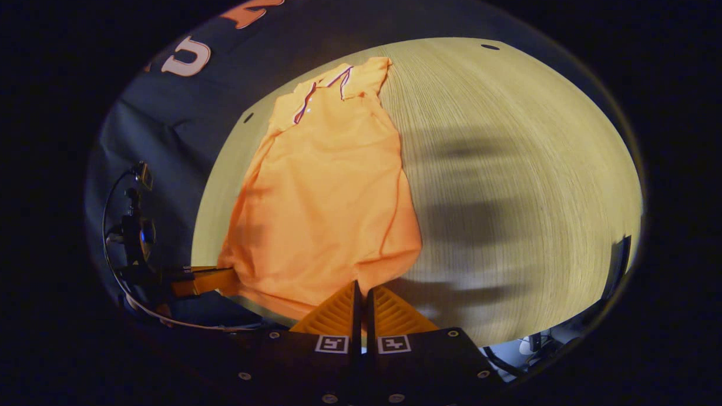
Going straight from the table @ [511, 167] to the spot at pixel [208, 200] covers 0.635 meters.
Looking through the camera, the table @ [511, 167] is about 0.127 meters away.
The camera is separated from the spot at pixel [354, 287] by 0.130 meters.
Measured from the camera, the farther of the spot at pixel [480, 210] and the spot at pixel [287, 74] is the spot at pixel [287, 74].
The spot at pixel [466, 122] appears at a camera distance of 0.164 meters.
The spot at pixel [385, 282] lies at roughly 0.143 meters from the camera.
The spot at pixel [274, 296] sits 0.177 meters from the camera.
